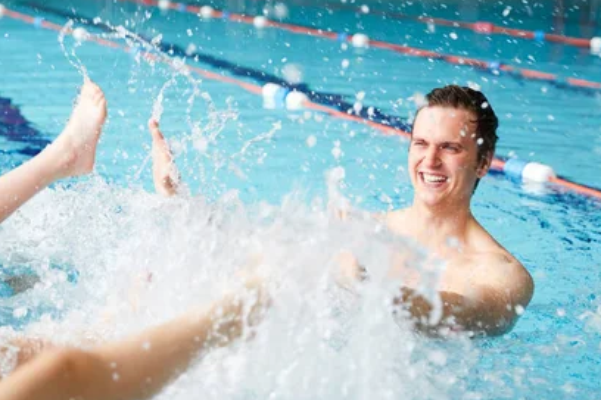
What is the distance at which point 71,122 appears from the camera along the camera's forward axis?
2588 mm

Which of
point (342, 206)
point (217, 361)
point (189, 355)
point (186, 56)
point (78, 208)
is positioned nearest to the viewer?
point (189, 355)

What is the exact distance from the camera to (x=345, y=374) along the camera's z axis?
2083 millimetres

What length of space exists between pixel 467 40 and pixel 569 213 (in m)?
5.47

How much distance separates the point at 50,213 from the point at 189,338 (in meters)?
2.42

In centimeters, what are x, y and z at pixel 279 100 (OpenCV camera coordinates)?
(-12, -56, 606)

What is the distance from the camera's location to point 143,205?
3562mm

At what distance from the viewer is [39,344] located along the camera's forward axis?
180cm

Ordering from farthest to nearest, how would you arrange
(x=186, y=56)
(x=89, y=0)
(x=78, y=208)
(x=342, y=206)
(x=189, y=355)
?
1. (x=89, y=0)
2. (x=186, y=56)
3. (x=78, y=208)
4. (x=342, y=206)
5. (x=189, y=355)

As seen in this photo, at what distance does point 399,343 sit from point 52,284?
123 centimetres

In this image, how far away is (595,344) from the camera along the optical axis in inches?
110

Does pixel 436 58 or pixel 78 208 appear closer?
pixel 78 208

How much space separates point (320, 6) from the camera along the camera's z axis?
1195cm

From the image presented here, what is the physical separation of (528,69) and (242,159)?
3.54 metres

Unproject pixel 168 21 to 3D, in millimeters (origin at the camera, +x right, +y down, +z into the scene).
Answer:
(-1240, -1683, 9999)

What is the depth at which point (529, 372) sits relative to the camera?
8.40ft

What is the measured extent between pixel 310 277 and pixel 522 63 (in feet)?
21.1

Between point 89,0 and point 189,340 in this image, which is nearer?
point 189,340

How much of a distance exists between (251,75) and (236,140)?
1916mm

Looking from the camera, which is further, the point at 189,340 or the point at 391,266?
the point at 391,266

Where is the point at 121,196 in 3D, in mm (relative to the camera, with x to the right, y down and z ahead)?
(-638, -13, 3802)

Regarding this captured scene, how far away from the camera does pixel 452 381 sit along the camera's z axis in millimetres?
2299

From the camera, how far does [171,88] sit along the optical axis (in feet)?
20.8
